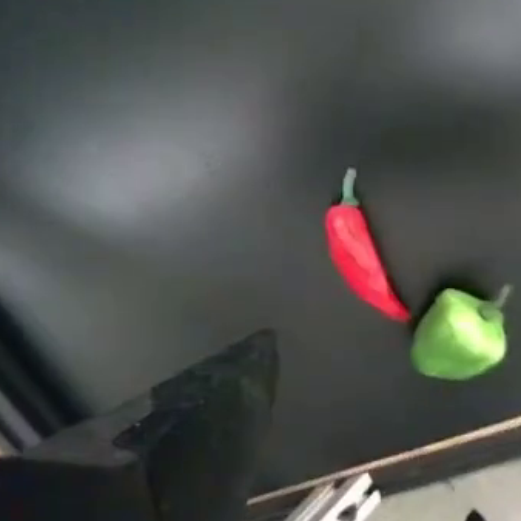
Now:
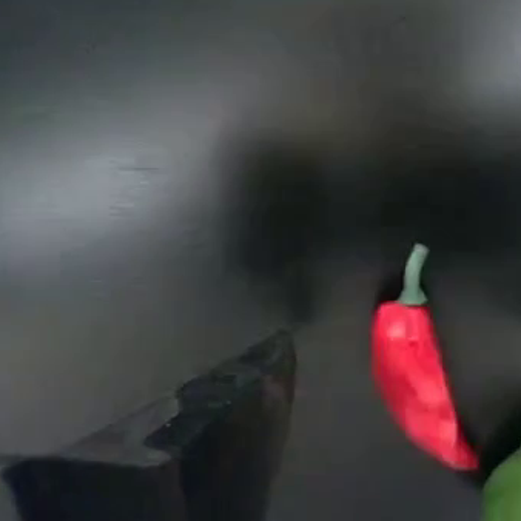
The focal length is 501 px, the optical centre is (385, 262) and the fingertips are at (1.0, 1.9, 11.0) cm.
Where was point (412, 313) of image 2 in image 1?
[350, 211]
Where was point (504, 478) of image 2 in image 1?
[421, 317]
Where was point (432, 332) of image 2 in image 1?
[364, 223]
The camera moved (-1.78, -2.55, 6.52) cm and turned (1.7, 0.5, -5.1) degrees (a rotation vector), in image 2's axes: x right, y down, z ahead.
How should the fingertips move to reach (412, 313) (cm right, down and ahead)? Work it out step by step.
Same point in image 1: (350, 211)
Lens distortion: small
With the camera's turn undone = (350, 211) rotated by (-1.7, -0.5, 5.1) degrees = (350, 223)
Disparity in y = 223 - 313 = -90 px
Pixels from centre = 223 - 262 = -39 px
Depth = (focal length * move down - pixels from centre * move ahead) / disparity = (501 * (-2.55) - (-39) * 6.52) / (-90) = (-1277.55 - (-254.28)) / (-90) = -1023.27 / (-90) = 11.4 cm
Right of the camera = (x - centre x) * depth / focal length = (412 - 385) * 11.4 / 501 = 0.6 cm
Down from the camera = (y - centre y) * depth / focal length = (313 - 262) * 11.4 / 501 = 1.2 cm
From the fingertips = (right, down, depth) - fingertips = (0.6, 1.2, 11.4) - (1.0, 1.9, 11.0) = (-0.4, -0.7, 0.4) cm
Between the fingers? maybe
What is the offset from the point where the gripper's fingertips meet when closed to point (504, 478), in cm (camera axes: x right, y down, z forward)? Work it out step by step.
Same point in image 1: (421, 317)
Lens distortion: small
With the camera's turn undone = (421, 317) rotated by (-1.7, -0.5, 5.1) degrees = (411, 335)
Disparity in y = 335 - 478 = -143 px
Pixels from centre = 335 - 262 = 73 px
Depth = (focal length * move down - pixels from centre * move ahead) / disparity = (501 * (-2.55) - 73 * 6.52) / (-143) = (-1277.55 - 475.96) / (-143) = -1753.51 / (-143) = 12.3 cm
Right of the camera = (x - centre x) * depth / focal length = (504 - 385) * 12.3 / 501 = 2.9 cm
Down from the camera = (y - centre y) * depth / focal length = (478 - 262) * 12.3 / 501 = 5.3 cm
From the fingertips = (right, down, depth) - fingertips = (2.9, 5.3, 12.3) - (1.0, 1.9, 11.0) = (1.9, 3.4, 1.3) cm
Between the fingers? no
